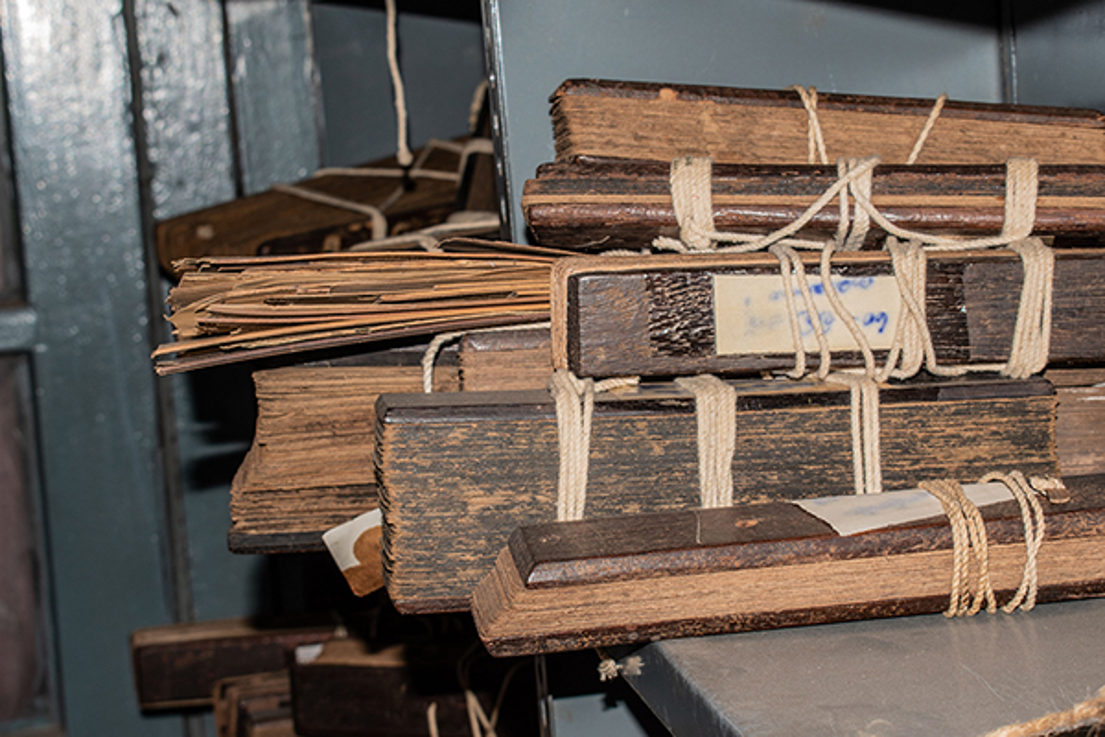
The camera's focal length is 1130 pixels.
(1) What would the palm leaf manuscript bundle near (658, 457) measure tip to tip? Give it in inches.
Solution: I'd guess 14.0 inches.
(2) How long is it, the white paper label near (892, 507)? Give it in inches.
Solution: Somewhere around 4.2 inches.
(3) I'd like to know the distance between the white paper label near (892, 507) and the palm leaf manuscript bundle near (658, 457). Give it in inches.
Solution: The distance is about 4.8 inches.
